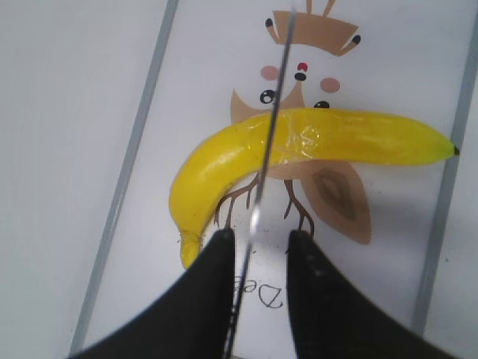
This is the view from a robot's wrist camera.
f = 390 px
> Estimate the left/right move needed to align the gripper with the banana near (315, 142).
The lateral offset of the banana near (315, 142) from the gripper fingertips is 1.4 in to the right.
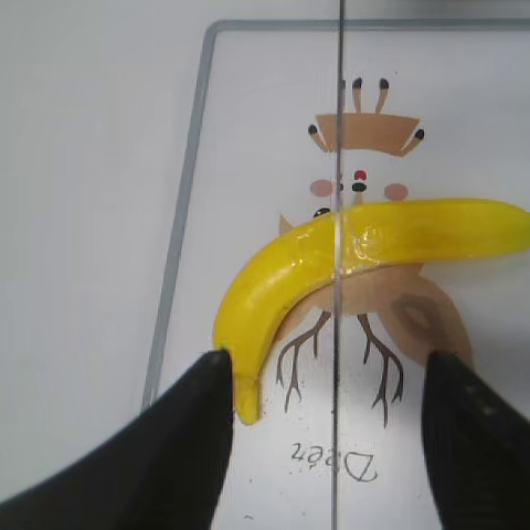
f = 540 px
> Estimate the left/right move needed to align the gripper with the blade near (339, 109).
The lateral offset of the blade near (339, 109) from the gripper fingertips is 0.4 in to the right.
